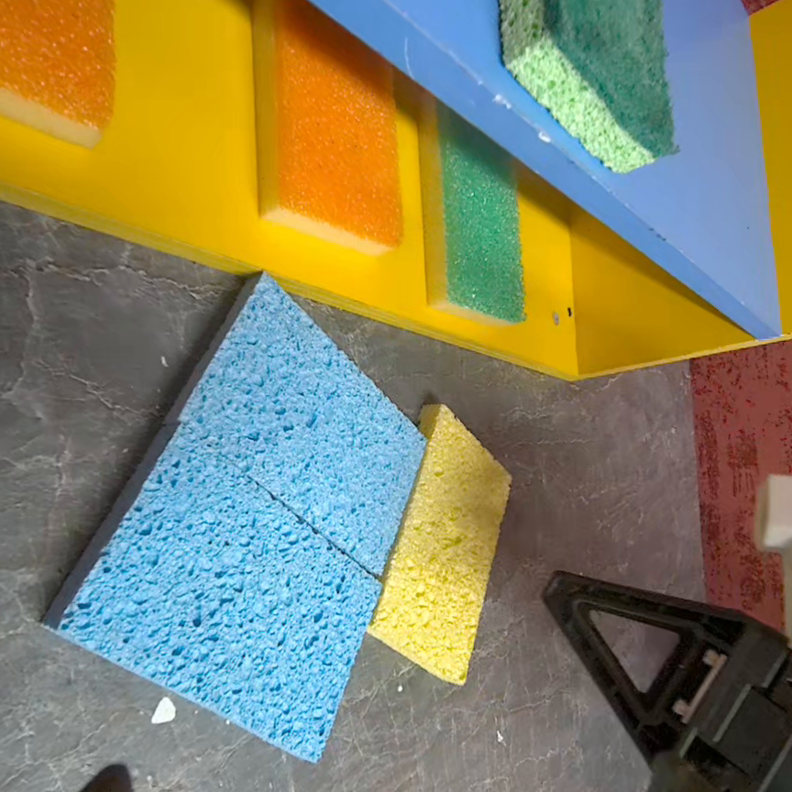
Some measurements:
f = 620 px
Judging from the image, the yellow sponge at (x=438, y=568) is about 120 mm long.
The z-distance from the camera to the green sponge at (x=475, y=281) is 345 mm.
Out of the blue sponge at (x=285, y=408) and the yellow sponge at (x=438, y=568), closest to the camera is the blue sponge.
